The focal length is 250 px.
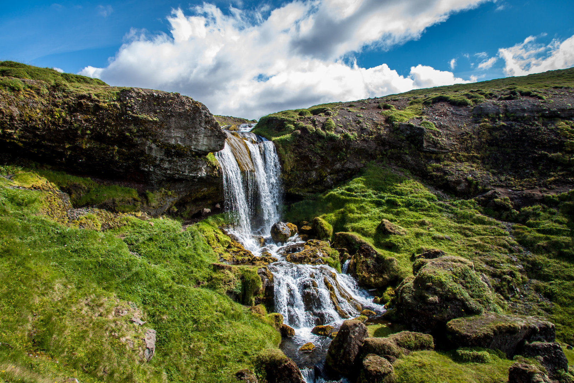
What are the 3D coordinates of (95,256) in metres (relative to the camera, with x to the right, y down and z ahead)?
(-7.68, 2.63, 9.95)

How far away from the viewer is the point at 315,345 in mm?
10570

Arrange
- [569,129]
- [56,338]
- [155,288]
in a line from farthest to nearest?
[569,129] → [155,288] → [56,338]

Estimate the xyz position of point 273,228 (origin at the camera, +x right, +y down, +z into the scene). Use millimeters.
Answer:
(-1189, 3257, 21578)

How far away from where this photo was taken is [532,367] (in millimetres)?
6871

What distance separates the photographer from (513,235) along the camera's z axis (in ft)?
60.1

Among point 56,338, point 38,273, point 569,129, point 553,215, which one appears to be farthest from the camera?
point 569,129

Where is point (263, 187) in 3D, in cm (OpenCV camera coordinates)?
(-243, -46, 2558)

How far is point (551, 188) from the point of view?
69.9 feet

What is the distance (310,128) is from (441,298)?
2325 centimetres

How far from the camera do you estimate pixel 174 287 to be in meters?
10.7

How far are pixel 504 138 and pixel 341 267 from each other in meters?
26.2

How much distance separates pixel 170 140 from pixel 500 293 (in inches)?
919

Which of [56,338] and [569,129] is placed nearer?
[56,338]

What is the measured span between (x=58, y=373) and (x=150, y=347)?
2724mm

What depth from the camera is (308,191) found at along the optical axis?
1124 inches

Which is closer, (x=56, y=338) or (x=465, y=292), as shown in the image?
(x=56, y=338)

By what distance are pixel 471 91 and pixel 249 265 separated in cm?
4959

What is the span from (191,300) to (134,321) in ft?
7.22

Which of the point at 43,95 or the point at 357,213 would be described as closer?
the point at 43,95

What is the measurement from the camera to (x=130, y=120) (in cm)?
1659

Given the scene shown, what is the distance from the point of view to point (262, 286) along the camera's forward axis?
12883 millimetres

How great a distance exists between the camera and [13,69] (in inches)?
564
